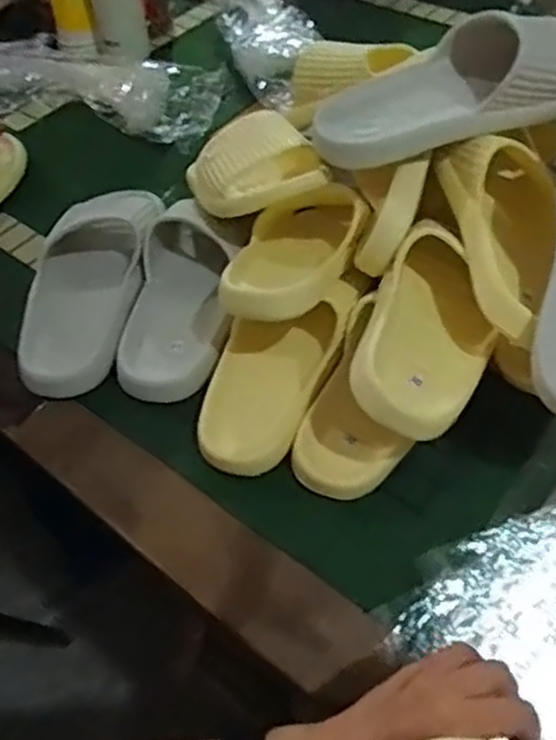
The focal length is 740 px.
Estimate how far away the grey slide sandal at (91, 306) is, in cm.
69.2
